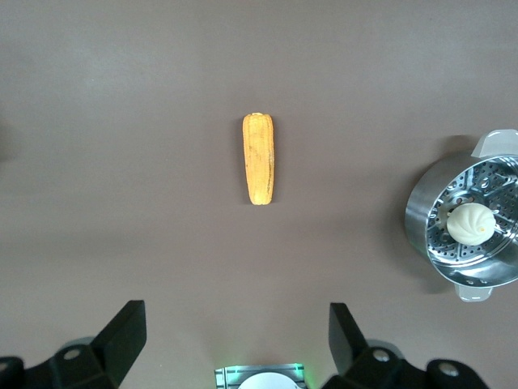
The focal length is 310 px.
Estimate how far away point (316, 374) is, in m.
0.697
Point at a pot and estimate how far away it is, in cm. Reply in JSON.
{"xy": [481, 177], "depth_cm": 58.3}
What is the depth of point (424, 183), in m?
0.558
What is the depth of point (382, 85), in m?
0.531
